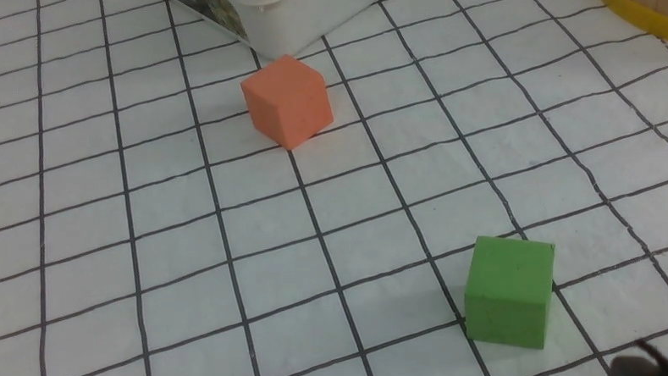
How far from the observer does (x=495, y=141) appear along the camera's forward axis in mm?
434

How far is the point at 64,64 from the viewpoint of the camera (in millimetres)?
559

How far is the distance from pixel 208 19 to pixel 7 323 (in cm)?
25.9

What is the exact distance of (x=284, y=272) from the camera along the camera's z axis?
390 millimetres

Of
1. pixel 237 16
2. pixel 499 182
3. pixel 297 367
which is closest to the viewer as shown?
pixel 297 367

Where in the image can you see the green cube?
(510, 293)

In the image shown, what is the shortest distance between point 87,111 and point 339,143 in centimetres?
17.7

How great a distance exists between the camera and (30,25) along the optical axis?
60.6 centimetres

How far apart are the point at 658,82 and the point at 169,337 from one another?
0.314 metres

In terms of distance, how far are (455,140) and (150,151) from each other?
0.610ft

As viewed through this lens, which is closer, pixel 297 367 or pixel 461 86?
pixel 297 367

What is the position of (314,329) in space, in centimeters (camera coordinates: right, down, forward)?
(-0.9, 6.7, 36.3)

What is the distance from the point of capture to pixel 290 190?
43.2 cm

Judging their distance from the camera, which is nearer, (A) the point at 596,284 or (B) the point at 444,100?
(A) the point at 596,284

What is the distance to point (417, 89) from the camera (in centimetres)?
48.0

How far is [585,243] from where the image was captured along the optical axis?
0.374 meters

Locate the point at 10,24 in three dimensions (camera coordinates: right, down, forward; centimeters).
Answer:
(-24.9, -12.6, 61.3)

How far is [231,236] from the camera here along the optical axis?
1.355ft
